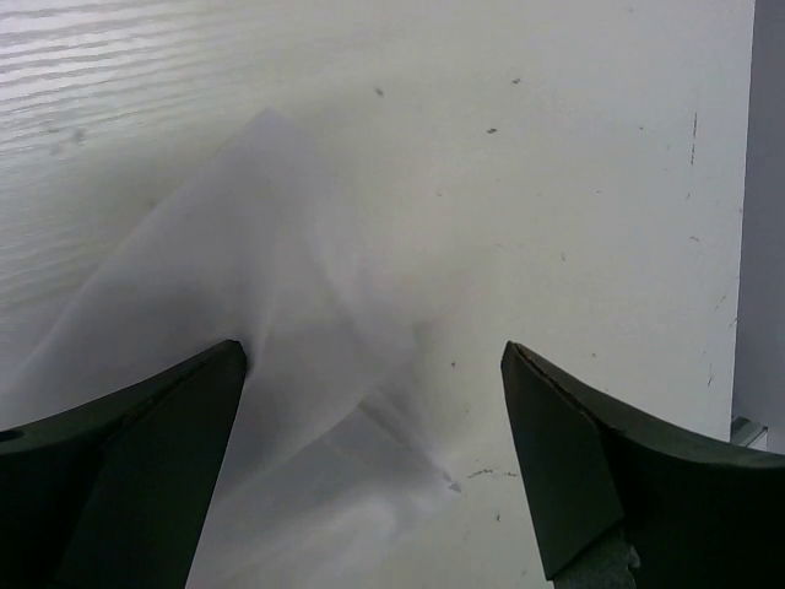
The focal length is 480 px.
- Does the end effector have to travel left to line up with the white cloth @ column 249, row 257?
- Yes.
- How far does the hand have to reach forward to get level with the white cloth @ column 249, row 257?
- 0.026 m.
